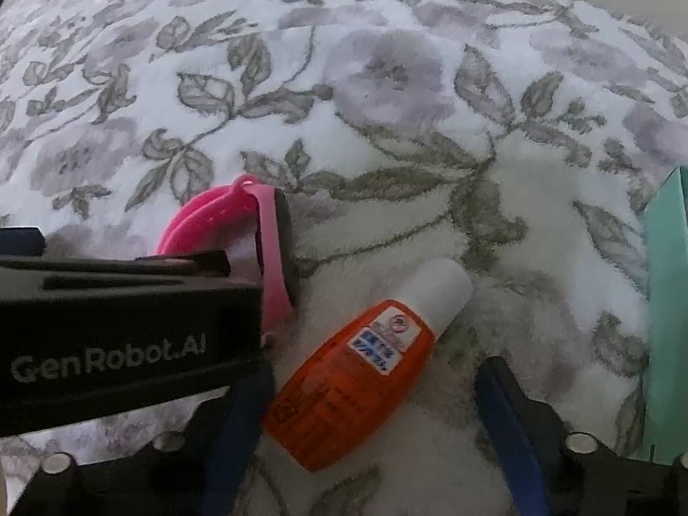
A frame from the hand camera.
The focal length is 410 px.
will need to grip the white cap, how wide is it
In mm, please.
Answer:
Something like 18 millimetres.
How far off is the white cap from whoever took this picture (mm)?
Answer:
119 millimetres or so.
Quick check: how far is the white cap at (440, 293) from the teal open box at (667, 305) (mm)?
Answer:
Just about 81 millimetres.
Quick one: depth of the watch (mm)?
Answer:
Looks like 123 millimetres.
